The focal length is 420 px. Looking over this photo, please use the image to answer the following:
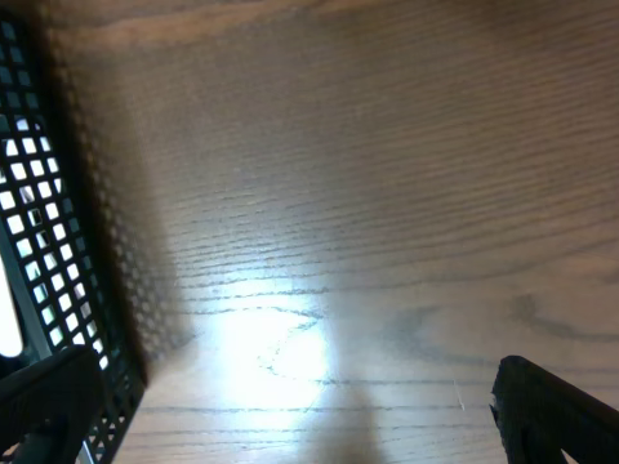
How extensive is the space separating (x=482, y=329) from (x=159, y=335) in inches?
8.52

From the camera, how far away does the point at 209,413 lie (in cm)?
30.3

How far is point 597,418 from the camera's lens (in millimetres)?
67

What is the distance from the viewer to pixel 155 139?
25.1 cm

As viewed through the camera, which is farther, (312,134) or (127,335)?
(127,335)

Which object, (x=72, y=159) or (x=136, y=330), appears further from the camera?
(x=136, y=330)

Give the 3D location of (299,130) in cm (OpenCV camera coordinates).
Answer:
(-0.6, -5.9, 24.4)

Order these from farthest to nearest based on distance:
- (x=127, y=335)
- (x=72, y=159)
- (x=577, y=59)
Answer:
(x=127, y=335), (x=72, y=159), (x=577, y=59)

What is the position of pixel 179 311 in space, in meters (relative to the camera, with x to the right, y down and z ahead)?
(-0.089, 0.054, 0.282)

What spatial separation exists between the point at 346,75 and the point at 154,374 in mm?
241

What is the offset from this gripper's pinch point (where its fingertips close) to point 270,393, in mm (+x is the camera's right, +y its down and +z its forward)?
(-24, 80, 200)

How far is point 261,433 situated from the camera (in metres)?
0.305

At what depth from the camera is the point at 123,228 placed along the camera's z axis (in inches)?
10.58

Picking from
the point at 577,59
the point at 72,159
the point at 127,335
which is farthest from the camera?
the point at 127,335

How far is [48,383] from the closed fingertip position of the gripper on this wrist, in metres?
0.050

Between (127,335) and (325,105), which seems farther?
(127,335)

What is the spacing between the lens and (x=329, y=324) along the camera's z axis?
276 millimetres

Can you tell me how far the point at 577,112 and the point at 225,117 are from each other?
196 mm

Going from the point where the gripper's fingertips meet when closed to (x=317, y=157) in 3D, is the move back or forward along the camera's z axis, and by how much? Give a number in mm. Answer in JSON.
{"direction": "forward", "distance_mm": 152}

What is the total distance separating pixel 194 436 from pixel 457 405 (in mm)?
192

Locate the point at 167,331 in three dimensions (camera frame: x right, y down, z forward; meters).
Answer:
(-0.099, 0.070, 0.288)

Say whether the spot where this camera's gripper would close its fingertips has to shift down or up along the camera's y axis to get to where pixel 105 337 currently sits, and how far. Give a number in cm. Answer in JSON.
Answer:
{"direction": "down", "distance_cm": 3.3}

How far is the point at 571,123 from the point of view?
23.2 centimetres

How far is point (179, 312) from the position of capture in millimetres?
283

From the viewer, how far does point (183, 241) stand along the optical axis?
0.268 meters

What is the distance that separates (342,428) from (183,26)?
281 millimetres

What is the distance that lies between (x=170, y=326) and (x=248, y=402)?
0.078 m
